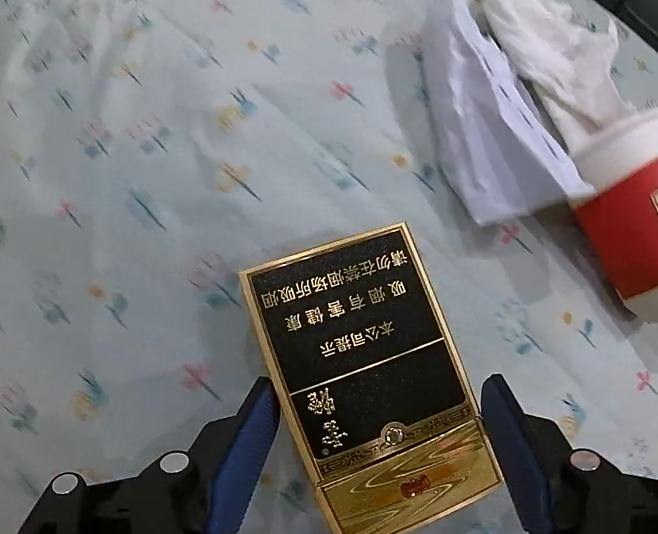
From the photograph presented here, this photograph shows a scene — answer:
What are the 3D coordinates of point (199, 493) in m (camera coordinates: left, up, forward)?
(0.027, -0.045, 0.069)

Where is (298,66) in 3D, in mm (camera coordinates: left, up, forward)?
(17, 95, 175)

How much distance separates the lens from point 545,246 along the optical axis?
6.10 inches

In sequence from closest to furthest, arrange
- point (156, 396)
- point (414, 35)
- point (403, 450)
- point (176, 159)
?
point (403, 450), point (156, 396), point (176, 159), point (414, 35)

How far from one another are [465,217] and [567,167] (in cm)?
4.7

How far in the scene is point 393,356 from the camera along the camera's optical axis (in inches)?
4.49

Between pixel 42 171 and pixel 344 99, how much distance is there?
0.151m

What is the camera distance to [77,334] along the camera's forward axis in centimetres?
14.1

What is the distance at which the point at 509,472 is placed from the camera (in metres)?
0.082

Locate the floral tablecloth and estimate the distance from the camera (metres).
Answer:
(114,145), 0.163 metres

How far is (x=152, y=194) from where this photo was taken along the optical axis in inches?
6.17

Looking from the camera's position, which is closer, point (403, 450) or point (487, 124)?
point (403, 450)

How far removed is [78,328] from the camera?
0.141 m

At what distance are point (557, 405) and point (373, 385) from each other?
0.086 metres

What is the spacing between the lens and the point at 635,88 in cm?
18.5

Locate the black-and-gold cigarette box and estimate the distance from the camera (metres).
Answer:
(360, 375), 0.113 metres

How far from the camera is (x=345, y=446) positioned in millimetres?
108

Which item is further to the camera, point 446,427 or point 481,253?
point 481,253
